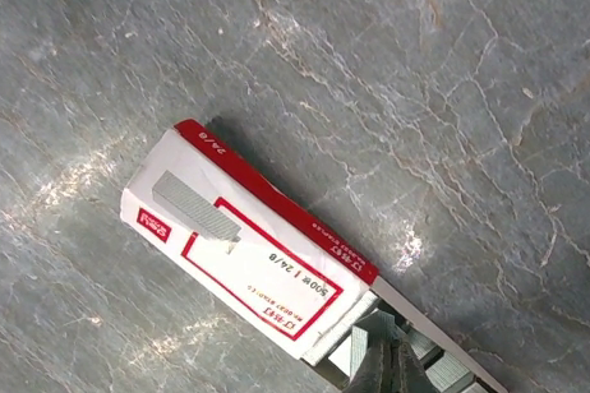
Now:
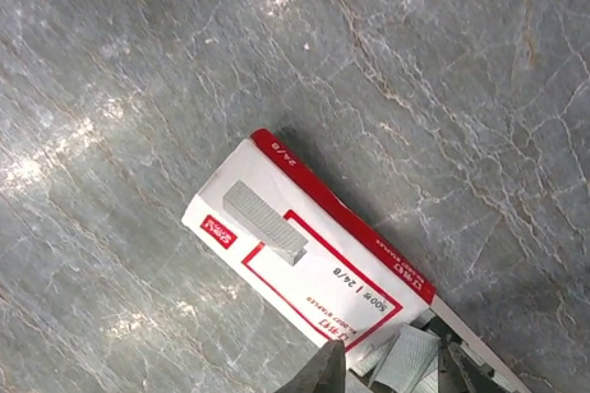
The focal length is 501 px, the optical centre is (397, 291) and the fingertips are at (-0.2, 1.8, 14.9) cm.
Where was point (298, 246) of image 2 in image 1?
[231, 234]
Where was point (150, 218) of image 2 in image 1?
[96, 220]
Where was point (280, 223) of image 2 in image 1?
[211, 212]
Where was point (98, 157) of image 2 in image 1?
[40, 162]
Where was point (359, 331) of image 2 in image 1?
[304, 317]
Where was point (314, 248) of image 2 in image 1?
[248, 234]
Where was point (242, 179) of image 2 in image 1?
[169, 169]
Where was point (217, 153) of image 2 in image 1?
[151, 148]
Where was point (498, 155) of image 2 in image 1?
[418, 123]
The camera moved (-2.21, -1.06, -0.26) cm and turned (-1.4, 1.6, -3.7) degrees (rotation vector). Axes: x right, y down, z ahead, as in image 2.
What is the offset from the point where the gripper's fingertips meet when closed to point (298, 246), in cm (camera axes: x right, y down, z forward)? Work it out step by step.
In image 1: (231, 234)
Lens distortion: small
Without the rotation = (231, 234) rotated by (1.4, -1.6, 3.7) degrees = (219, 210)
Parallax in x = 219 − 298 = -79 px
Pixels from centre = 219 − 397 = -178 px
Depth = (focal length × move right − pixels from centre × move ahead) ÷ parallax = (501 × (-2.21) − (-178) × (-0.26)) ÷ (-79) = (-1107.21 − 46.28) ÷ (-79) = -1153.49 ÷ (-79) = 14.6 cm
Right of the camera = (x − centre x) × depth ÷ focal length = (298 − 397) × 14.6 ÷ 501 = -2.9 cm
Down from the camera = (y − centre y) × depth ÷ focal length = (246 − 291) × 14.6 ÷ 501 = -1.3 cm
From the fingertips = (right, down, depth) − fingertips = (-2.9, -1.3, 14.6) − (-0.2, 1.8, 14.9) = (-2.7, -3.1, -0.3) cm
Is that point where the fingertips would close? no
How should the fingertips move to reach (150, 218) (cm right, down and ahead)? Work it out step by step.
In image 1: (96, 220)
Lens distortion: small
Without the rotation = (96, 220) rotated by (1.4, -1.6, 3.7) degrees = (81, 186)
Parallax in x = 81 − 150 = -69 px
Pixels from centre = 81 − 397 = -316 px
Depth = (focal length × move right − pixels from centre × move ahead) ÷ parallax = (501 × (-2.21) − (-316) × (-0.26)) ÷ (-69) = (-1107.21 − 82.16) ÷ (-69) = -1189.37 ÷ (-69) = 17.2 cm
Right of the camera = (x − centre x) × depth ÷ focal length = (150 − 397) × 17.2 ÷ 501 = -8.5 cm
Down from the camera = (y − centre y) × depth ÷ focal length = (218 − 291) × 17.2 ÷ 501 = -2.5 cm
From the fingertips = (right, down, depth) − fingertips = (-8.5, -2.5, 17.2) − (-0.2, 1.8, 14.9) = (-8.3, -4.3, 2.3) cm
Is that point where the fingertips would close? no
